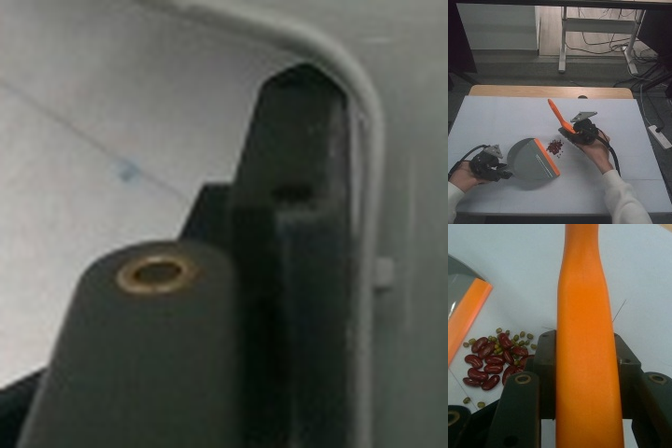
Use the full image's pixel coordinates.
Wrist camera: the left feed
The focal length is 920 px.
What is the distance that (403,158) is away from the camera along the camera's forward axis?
0.100 m

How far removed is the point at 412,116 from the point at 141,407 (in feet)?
0.167

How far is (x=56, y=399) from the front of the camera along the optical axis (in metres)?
0.068

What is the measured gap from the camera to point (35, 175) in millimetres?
140

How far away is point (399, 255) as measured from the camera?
95 millimetres

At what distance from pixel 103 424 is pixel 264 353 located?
24 mm

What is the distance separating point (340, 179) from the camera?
0.088 meters

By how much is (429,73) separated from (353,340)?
0.112 ft

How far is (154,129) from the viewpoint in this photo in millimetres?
140

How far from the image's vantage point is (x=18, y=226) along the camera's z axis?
13.9 cm

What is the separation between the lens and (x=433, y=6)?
12.0 cm

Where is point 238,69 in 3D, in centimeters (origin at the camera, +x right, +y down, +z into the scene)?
(0.3, -2.3, 14.1)

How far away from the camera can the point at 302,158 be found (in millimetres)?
89

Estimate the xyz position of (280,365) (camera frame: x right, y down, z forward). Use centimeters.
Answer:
(0.6, 1.3, 8.6)

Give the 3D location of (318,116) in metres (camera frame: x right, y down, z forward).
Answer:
(0.010, -0.011, 0.097)
